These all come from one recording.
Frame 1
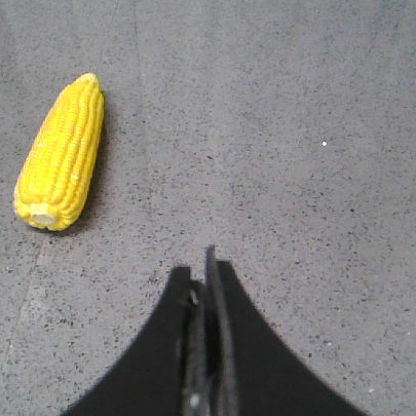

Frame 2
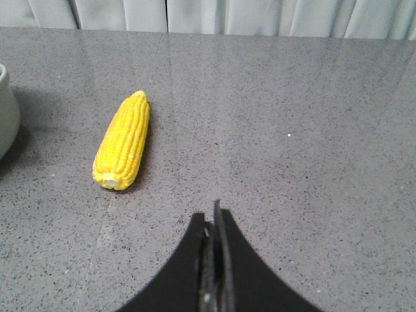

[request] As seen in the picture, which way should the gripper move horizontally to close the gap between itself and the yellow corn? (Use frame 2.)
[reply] Left
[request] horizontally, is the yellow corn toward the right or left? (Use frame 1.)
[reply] Left
